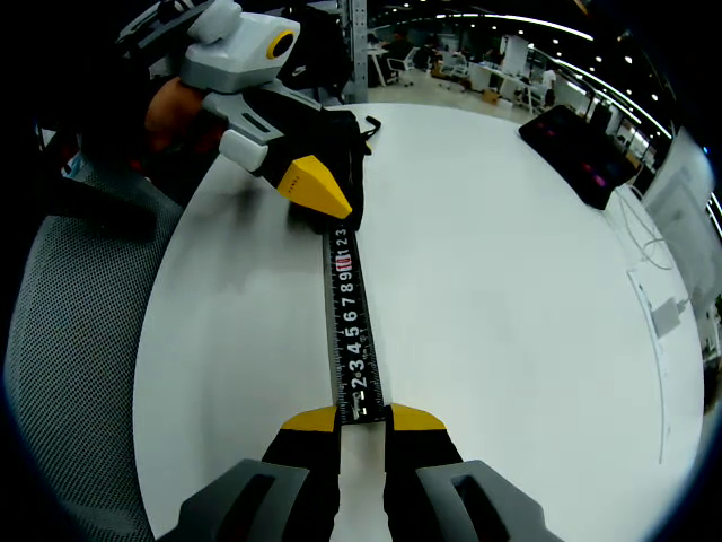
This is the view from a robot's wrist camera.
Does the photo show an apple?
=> No.
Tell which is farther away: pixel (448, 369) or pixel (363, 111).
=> pixel (363, 111)
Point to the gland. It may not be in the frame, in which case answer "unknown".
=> unknown
